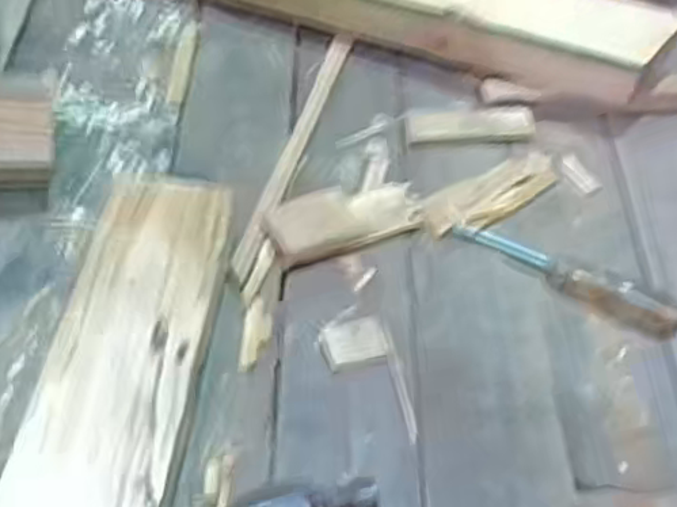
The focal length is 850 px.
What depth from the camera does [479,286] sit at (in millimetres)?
717

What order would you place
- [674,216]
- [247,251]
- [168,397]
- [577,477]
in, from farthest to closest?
[674,216]
[247,251]
[577,477]
[168,397]

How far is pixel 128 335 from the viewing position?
586 millimetres

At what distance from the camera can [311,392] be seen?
63.7cm

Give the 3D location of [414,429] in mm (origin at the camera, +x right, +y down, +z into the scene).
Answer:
(56, 130, 629)

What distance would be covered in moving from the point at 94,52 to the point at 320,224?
0.31 m

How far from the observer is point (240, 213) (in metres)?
0.72

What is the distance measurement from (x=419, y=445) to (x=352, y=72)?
1.347 ft

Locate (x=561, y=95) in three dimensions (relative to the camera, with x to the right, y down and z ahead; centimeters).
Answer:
(22.3, -15.8, 86.2)

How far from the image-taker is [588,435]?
0.64 metres

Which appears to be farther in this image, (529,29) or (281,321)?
(529,29)

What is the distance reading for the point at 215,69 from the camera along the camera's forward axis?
842mm

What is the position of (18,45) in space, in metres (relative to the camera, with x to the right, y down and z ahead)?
(-0.317, -0.206, 0.828)

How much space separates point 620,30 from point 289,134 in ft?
1.11

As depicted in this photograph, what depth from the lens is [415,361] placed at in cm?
66.4

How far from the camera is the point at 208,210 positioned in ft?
2.18

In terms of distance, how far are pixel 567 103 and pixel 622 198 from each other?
0.400 feet

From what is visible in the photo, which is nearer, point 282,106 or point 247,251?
point 247,251

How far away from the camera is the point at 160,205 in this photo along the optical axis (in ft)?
2.17

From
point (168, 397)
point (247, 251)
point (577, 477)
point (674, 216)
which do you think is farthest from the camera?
point (674, 216)

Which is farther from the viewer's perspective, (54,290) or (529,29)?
(529,29)

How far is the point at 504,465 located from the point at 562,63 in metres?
0.43
